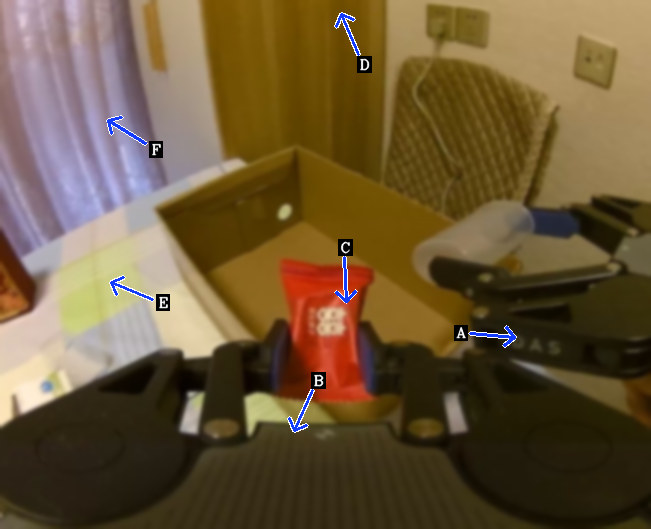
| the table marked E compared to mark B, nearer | Mark B. |
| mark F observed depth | 1138 millimeters. |
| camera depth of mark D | 687 millimeters. |
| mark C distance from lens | 157 millimeters. |
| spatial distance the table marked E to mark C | 453 millimeters. |
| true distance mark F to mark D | 1027 millimeters. |
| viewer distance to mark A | 117 millimeters. |
